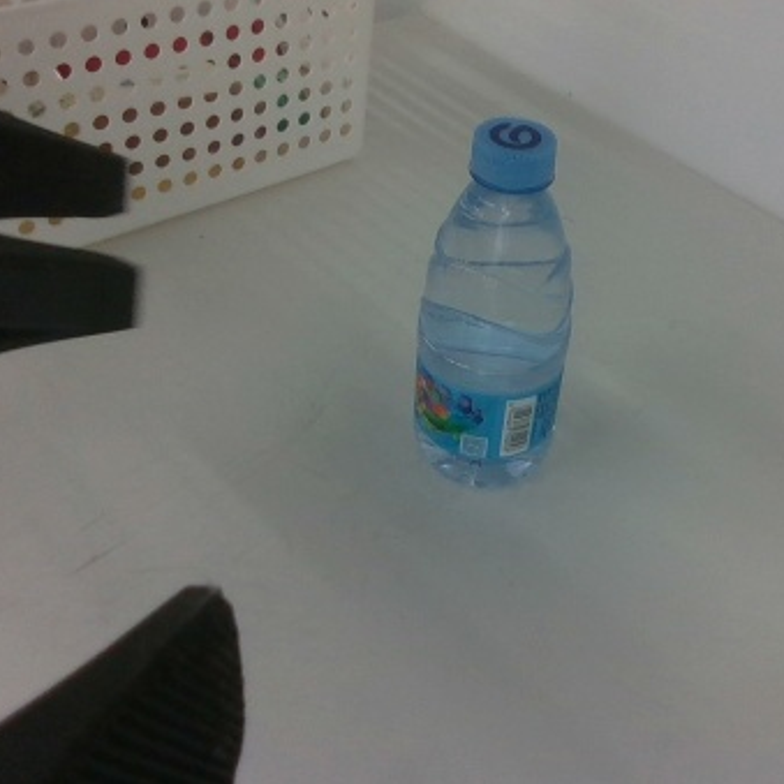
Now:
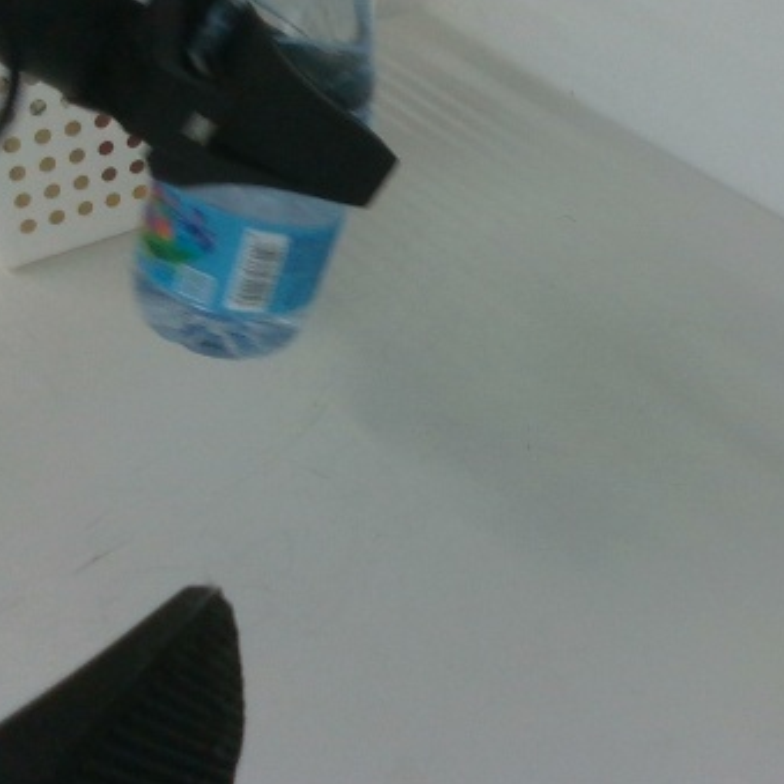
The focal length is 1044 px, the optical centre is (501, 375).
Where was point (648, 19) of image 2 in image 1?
[647, 20]
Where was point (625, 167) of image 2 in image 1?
[623, 168]
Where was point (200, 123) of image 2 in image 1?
moved
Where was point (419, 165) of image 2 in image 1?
[415, 163]
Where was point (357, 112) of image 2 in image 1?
moved
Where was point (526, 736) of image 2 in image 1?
[517, 734]
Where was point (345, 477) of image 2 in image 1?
[336, 471]
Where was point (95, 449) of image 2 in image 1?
[81, 439]
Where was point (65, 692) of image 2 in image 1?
on the gripper
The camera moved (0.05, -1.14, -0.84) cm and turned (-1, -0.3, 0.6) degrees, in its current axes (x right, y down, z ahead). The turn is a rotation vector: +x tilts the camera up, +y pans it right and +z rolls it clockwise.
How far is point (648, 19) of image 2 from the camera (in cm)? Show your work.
In image 1: (647, 20)
Lens distortion: small
With the camera's turn undone = (647, 20) rotated by (1, 0.3, -0.6) degrees = (650, -2)
Shift in y = -2 − 19 = -21 px
Pixels from centre = -2 − 375 = -377 px
Depth = (focal length × move down − pixels from centre × move ahead) ÷ shift = (1044 × (-1.14) − (-377) × (-0.84)) ÷ (-21) = (-1190.16 − 316.68) ÷ (-21) = -1506.84 ÷ (-21) = 71.8 cm
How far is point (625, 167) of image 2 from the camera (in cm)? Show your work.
In image 1: (623, 168)
Lens distortion: small
With the camera's turn undone = (623, 168) rotated by (1, 0.3, -0.6) degrees = (627, 148)
Shift in y = 148 − 167 = -19 px
Pixels from centre = 148 − 375 = -227 px
Depth = (focal length × move down − pixels from centre × move ahead) ÷ shift = (1044 × (-1.14) − (-227) × (-0.84)) ÷ (-19) = (-1190.16 − 190.68) ÷ (-19) = -1380.84 ÷ (-19) = 72.7 cm
